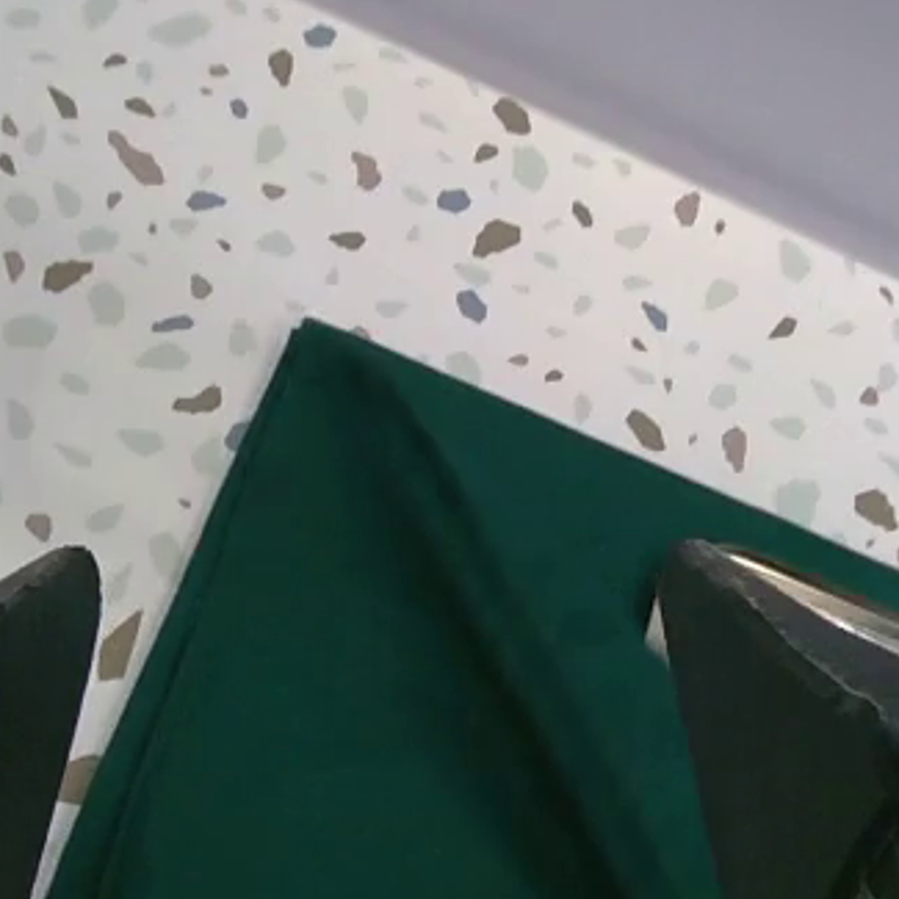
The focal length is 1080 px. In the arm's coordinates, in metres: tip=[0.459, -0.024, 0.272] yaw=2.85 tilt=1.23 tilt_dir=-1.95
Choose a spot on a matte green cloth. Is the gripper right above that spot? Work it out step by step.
Matte green cloth: pixel (396, 803)
Spot straight below the gripper: (233, 715)
Offset right in the image ~ 0.060 m
Offset up in the image ~ -0.029 m
Image right, in the arm's axes = (cos(yaw), sin(yaw)) = (cos(2.85), sin(2.85)) = (-0.958, 0.287)
Image up, in the arm's axes = (-sin(yaw), cos(yaw)) = (-0.287, -0.958)
Move = offset right * image right + offset up * image up = 0.060 * (-0.958, 0.287) + (-0.029) * (-0.287, -0.958) = (-0.049, 0.045) m
Goal = tip + move = (0.459, -0.024) + (-0.049, 0.045) = (0.410, 0.021) m
Distance to move = sqrt((-0.049)**2 + 0.045**2) = 0.067 m
Lined up (within 0.02 m)? 0.067 >= 0.02, so no
